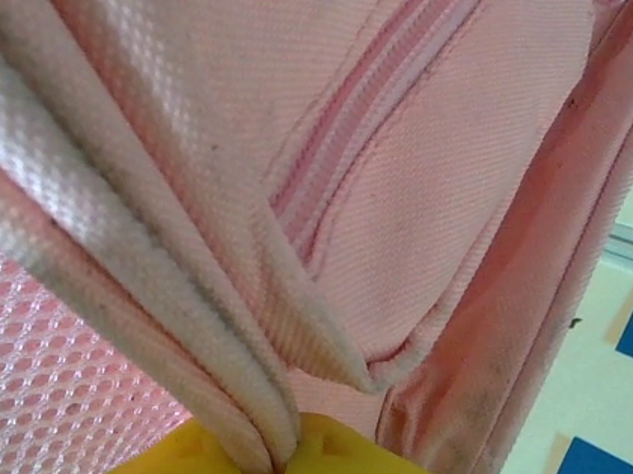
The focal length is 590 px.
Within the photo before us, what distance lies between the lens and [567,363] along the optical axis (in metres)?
0.709

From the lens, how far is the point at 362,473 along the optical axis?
0.074 m

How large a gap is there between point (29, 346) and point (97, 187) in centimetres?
4.1

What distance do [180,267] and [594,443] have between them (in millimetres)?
706

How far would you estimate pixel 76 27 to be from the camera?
0.190ft

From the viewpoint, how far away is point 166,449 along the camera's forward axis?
79 millimetres

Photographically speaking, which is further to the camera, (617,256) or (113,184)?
(617,256)

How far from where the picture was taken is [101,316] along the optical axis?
63 millimetres

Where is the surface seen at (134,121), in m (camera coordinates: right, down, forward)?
(-0.020, -0.013, 0.065)

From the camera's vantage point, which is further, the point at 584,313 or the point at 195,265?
the point at 584,313

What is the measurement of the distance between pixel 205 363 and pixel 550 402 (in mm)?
700

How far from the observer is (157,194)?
6.5 cm

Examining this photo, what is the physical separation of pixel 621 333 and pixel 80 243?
0.761m

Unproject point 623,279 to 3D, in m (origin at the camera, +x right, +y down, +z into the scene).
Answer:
(0.365, 0.050, 0.744)

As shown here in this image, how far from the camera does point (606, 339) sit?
0.713 meters

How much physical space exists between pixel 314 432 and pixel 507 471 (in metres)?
0.658

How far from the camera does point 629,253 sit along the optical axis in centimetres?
74.3

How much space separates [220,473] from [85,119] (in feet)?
0.149

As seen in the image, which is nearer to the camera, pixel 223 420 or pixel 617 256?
pixel 223 420

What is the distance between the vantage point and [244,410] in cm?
7.6

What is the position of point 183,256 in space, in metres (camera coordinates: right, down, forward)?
(-0.016, 0.002, 0.068)
